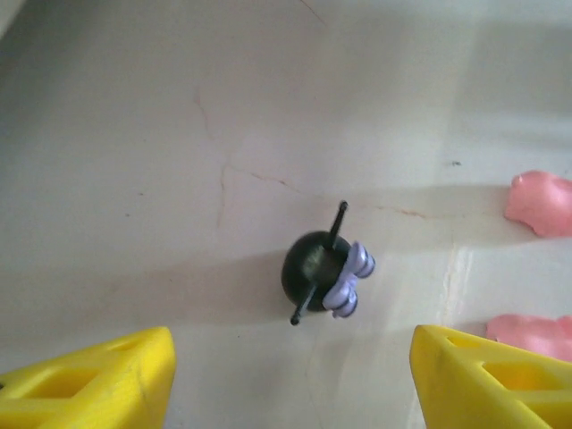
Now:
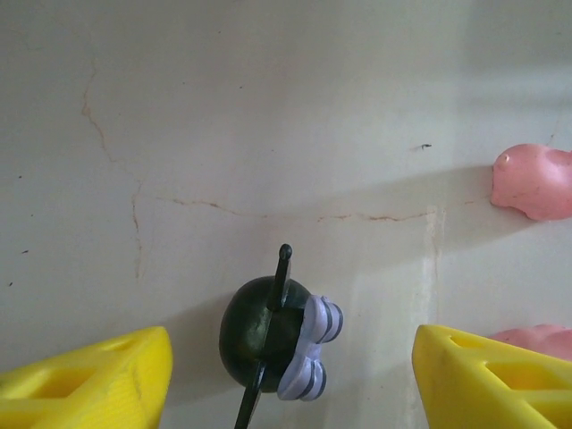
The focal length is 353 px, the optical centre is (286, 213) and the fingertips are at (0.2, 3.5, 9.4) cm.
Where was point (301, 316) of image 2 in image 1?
[345, 256]
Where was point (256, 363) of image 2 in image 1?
[309, 283]
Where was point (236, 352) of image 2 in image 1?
[293, 277]
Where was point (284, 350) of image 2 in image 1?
[330, 277]
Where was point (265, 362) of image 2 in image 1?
[316, 283]
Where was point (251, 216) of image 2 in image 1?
[309, 195]
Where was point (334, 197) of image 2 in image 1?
[376, 191]
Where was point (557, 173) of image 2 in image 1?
[560, 196]
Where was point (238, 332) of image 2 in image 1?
[297, 262]
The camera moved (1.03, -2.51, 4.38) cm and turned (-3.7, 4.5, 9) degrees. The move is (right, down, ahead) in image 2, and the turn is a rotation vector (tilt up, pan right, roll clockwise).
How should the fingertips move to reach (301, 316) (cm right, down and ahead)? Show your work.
Same point in image 1: (345, 256)
Lens distortion: small
Without the rotation = (345, 256) rotated by (3.7, -4.5, -9) degrees = (321, 225)
Parallax in y = 225 − 316 = -91 px
Pixels from centre = 225 − 213 = 12 px
Depth = (focal length × move down − pixels from centre × move ahead) ÷ parallax = (353 × (-2.51) − 12 × 4.38) ÷ (-91) = (-886.03 − 52.56) ÷ (-91) = -938.59 ÷ (-91) = 10.3 cm
Right of the camera = (x − centre x) × depth ÷ focal length = (301 − 286) × 10.3 ÷ 353 = 0.4 cm
Down from the camera = (y − centre y) × depth ÷ focal length = (316 − 213) × 10.3 ÷ 353 = 3.0 cm
From the fingertips = (right, down, depth) − fingertips = (0.4, 3.0, 10.3) − (0.2, 3.5, 9.4) = (0.2, -0.5, 0.9) cm
Between the fingers? maybe
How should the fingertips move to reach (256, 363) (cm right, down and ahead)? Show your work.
Same point in image 1: (309, 283)
Lens distortion: small
Without the rotation = (309, 283) rotated by (3.7, -4.5, -9) degrees = (290, 257)
Parallax in y = 257 − 363 = -106 px
Pixels from centre = 257 − 213 = 44 px
Depth = (focal length × move down − pixels from centre × move ahead) ÷ parallax = (353 × (-2.51) − 44 × 4.38) ÷ (-106) = (-886.03 − 192.72) ÷ (-106) = -1078.75 ÷ (-106) = 10.2 cm
Right of the camera = (x − centre x) × depth ÷ focal length = (256 − 286) × 10.2 ÷ 353 = -0.9 cm
Down from the camera = (y − centre y) × depth ÷ focal length = (363 − 213) × 10.2 ÷ 353 = 4.3 cm
From the fingertips = (right, down, depth) − fingertips = (-0.9, 4.3, 10.2) − (0.2, 3.5, 9.4) = (-1.1, 0.8, 0.8) cm
Between the fingers? maybe
